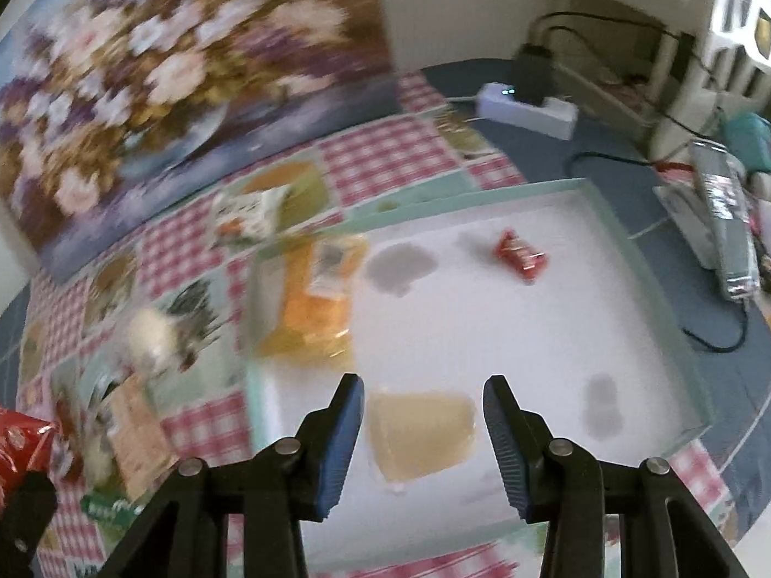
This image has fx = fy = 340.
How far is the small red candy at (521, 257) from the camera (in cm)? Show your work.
Physical span ≈ 4.0 cm
Endpoints: (498, 240), (540, 272)
Apparent span = √((540 - 498)² + (272 - 240)²) = 53 px
Depth = focal length × physical span / apparent span = 340 × 4.0 / 53 = 25.7 cm
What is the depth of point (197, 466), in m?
0.061
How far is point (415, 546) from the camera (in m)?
0.164
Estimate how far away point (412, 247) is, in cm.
26.9
